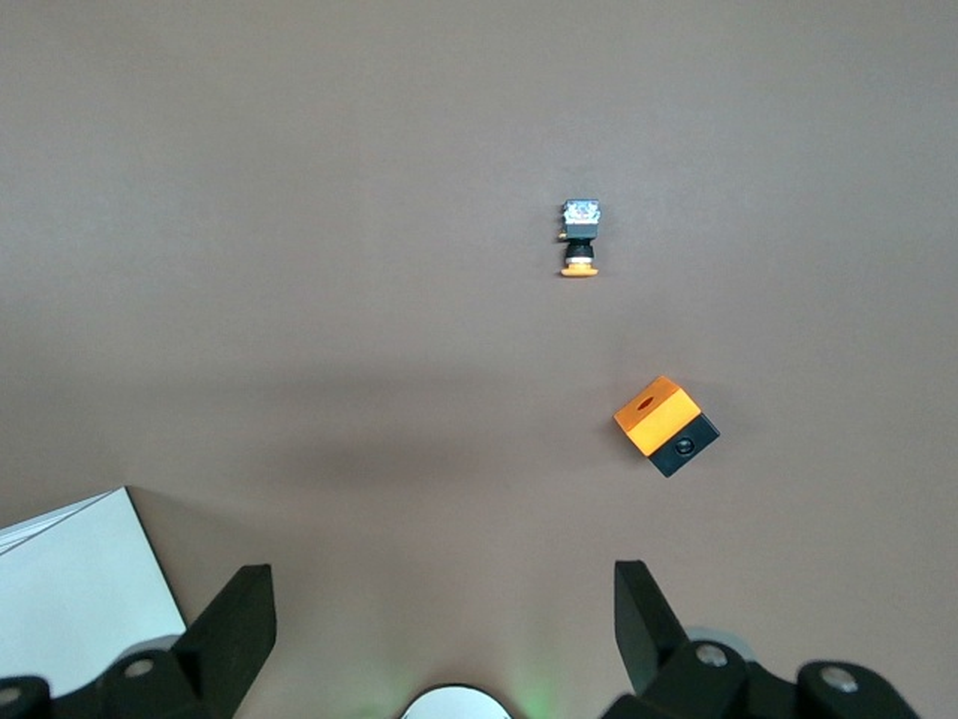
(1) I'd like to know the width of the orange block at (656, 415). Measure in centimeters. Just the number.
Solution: 7.1
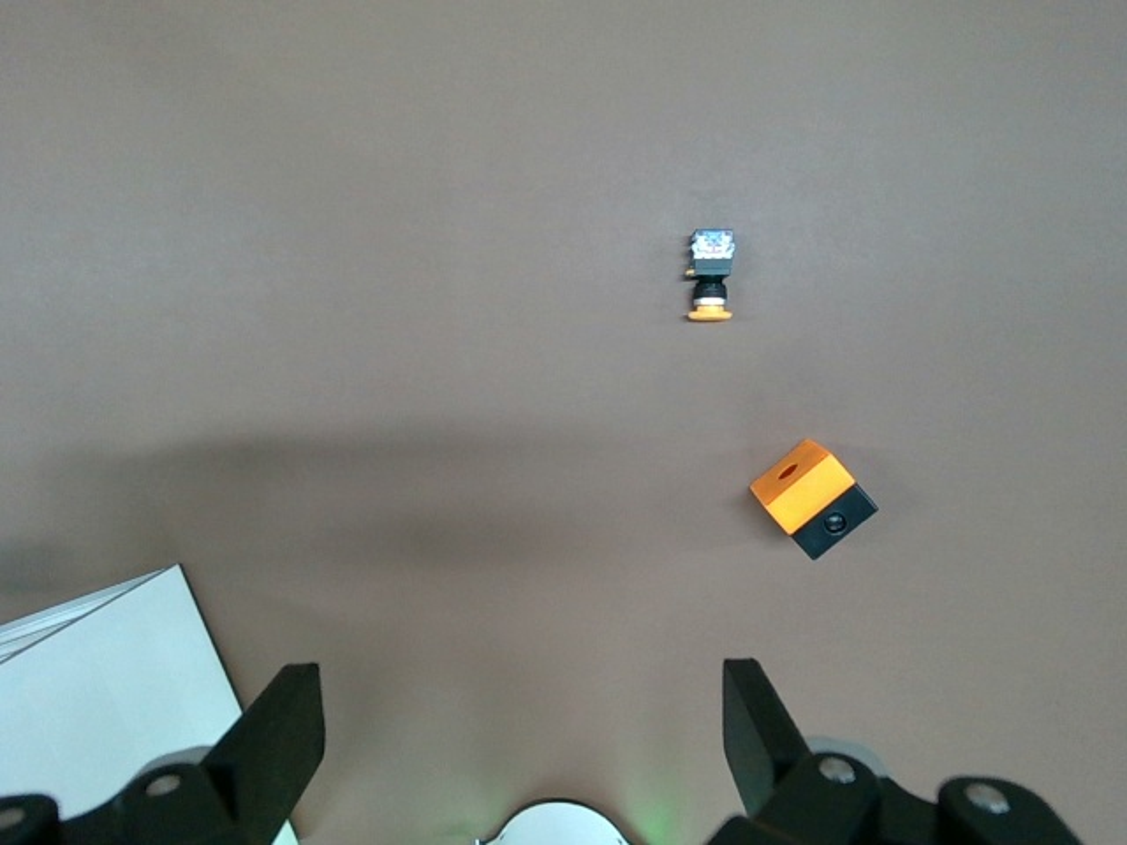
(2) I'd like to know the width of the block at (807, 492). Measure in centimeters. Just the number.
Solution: 7.0
